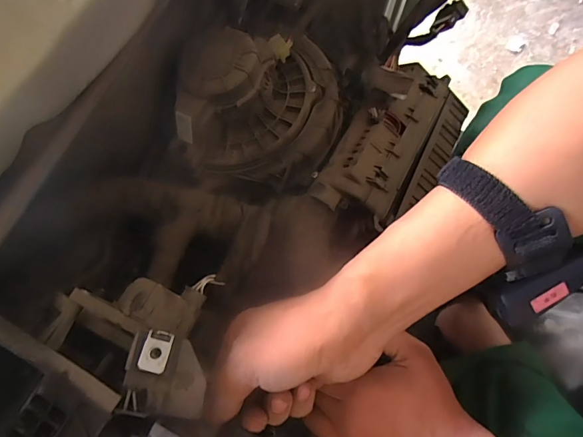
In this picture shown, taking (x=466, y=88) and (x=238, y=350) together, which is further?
(x=466, y=88)

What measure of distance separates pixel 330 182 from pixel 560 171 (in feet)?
0.644

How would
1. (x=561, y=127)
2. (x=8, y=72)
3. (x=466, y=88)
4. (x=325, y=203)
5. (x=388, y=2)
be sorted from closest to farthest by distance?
(x=8, y=72)
(x=561, y=127)
(x=325, y=203)
(x=388, y=2)
(x=466, y=88)

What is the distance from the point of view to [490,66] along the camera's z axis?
1.665 m

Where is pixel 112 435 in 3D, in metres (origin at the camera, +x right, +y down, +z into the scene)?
(-0.109, 0.132, 0.236)

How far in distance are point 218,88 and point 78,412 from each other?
0.882ft

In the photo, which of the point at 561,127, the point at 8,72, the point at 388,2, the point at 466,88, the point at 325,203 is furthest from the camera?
the point at 466,88

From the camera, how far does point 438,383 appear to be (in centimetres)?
29.7

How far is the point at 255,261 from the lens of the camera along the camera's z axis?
0.294 metres

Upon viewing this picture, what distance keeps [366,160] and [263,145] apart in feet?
0.336

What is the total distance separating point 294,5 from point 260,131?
169mm

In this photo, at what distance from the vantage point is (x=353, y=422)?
0.914 feet

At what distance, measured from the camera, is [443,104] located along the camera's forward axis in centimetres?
44.0

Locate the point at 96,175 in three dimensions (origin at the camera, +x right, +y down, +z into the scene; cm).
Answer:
(-17.0, -3.8, 34.1)

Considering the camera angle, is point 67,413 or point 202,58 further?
point 202,58

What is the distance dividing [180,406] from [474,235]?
197 mm

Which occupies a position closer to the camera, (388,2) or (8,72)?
(8,72)

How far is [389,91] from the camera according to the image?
0.368 metres

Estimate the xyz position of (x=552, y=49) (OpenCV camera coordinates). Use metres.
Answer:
(1.131, -0.732, 1.686)

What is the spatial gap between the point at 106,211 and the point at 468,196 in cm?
30.2

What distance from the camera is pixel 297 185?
1.410 ft

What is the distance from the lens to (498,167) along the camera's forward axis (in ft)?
0.728

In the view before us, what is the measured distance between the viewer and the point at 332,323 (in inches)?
9.04
